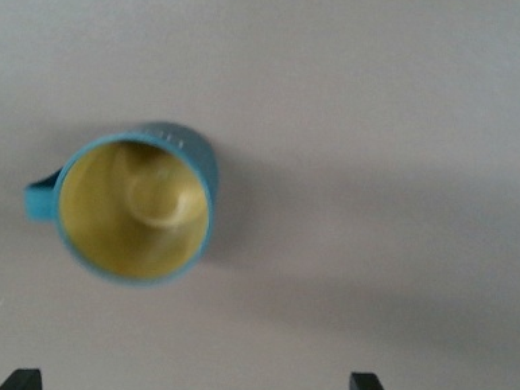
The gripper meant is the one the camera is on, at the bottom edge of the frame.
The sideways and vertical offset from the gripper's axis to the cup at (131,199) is 6 centimeters left and 3 centimeters up.
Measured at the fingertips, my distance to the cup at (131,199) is 22 centimeters.
